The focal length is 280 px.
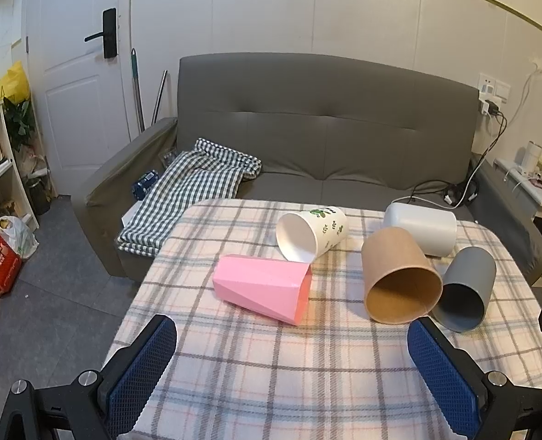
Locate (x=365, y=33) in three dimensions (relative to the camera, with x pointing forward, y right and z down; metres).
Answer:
(0.833, 0.327, -0.693)

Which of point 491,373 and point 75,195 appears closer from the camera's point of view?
point 491,373

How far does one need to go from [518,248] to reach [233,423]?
827 mm

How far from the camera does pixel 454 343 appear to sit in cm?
25.2

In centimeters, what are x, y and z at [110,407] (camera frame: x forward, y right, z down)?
(5.6, -4.6, 5.0)

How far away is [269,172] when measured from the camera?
3.392 ft

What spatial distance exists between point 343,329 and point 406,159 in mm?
832

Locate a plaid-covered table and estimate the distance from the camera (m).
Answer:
[302,383], 0.230 m

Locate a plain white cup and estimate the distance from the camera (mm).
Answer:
(421,229), 346 mm

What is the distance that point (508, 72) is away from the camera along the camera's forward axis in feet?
2.408

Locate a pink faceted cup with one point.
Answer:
(262,289)

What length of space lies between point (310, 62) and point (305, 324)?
870 millimetres

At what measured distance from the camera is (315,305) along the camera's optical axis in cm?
31.1

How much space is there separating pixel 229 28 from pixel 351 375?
1.143 m

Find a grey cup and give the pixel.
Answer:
(467,289)

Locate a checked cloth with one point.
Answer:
[191,195]

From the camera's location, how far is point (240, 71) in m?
0.914

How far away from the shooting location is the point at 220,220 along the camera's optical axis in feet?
1.458

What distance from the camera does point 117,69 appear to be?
1.050m

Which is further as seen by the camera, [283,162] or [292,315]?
[283,162]

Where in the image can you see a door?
(76,61)

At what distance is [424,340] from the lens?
0.279 feet

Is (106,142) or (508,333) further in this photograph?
(106,142)
